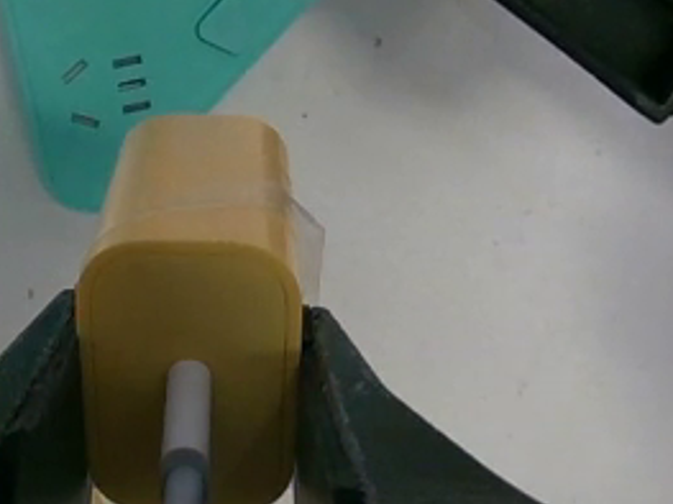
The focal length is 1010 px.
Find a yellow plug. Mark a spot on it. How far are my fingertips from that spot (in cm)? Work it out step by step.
Where the fingertips would meet: at (204, 323), depth ≈ 14.9 cm
Yellow plug: at (193, 262), depth ≈ 12.3 cm
Ahead = object depth - fingertip depth = 12.3 - 14.9 = -2.6 cm
Right of the fingertips ≈ 0.0 cm
Down from the fingertips ≈ -1.0 cm
Straight-line distance = sqrt(ahead^2 + right^2 + down^2) = sqrt((-2.6)^2 + 0.0^2 + (-1.0)^2) = 2.8 cm
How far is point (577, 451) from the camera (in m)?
0.450
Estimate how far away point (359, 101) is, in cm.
34.5
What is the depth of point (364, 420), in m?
0.102
